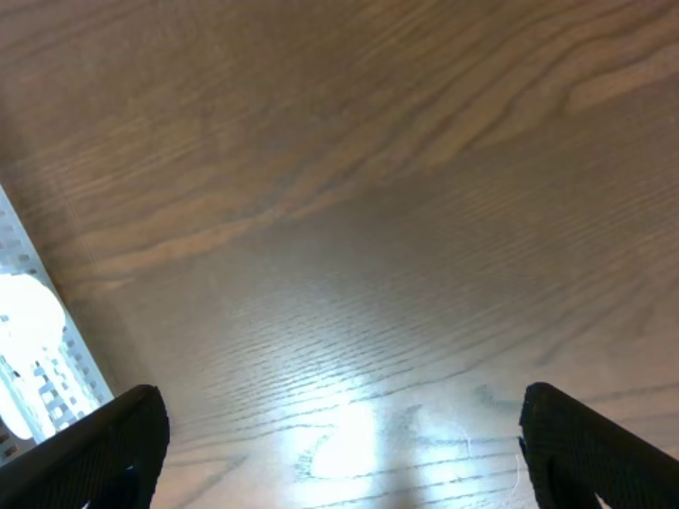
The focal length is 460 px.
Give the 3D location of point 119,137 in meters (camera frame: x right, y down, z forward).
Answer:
(-0.178, -0.094, 0.367)

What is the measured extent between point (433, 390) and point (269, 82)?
0.278 m

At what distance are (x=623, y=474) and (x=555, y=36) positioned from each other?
339mm

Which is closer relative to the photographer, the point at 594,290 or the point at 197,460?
the point at 594,290

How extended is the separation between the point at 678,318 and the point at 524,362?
0.118 metres

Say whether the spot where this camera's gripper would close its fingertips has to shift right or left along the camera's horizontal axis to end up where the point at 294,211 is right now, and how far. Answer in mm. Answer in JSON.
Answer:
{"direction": "left", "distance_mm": 34}

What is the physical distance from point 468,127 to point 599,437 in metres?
0.302

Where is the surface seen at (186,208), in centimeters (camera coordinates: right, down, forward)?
(-12.5, -3.7, 37.2)

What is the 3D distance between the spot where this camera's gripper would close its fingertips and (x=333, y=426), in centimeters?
31.8

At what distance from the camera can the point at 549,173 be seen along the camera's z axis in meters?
0.340

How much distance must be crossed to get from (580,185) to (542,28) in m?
0.115

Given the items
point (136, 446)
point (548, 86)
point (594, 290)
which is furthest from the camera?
point (594, 290)

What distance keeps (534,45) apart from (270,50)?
0.191 m

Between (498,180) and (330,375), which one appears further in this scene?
(330,375)

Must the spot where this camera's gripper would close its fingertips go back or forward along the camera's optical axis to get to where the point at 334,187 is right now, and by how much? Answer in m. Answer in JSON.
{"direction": "forward", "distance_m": 0.262}

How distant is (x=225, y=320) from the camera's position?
15.17 inches

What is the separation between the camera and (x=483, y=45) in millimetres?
329

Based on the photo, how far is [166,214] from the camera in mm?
375

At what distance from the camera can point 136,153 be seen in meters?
0.368

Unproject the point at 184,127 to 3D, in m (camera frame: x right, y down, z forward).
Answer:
(-0.123, -0.100, 0.361)

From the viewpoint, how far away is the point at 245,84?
1.149 ft

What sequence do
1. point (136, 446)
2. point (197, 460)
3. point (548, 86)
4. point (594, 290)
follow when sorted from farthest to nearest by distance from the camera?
point (197, 460), point (594, 290), point (548, 86), point (136, 446)

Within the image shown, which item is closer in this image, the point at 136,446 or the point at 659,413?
the point at 136,446

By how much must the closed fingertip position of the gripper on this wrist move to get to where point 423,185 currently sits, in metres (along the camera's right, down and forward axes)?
(0.065, -0.087, 0.255)

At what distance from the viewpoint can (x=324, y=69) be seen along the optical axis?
0.343 m

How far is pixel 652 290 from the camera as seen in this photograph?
1.136 feet

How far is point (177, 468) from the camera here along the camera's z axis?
0.415 meters
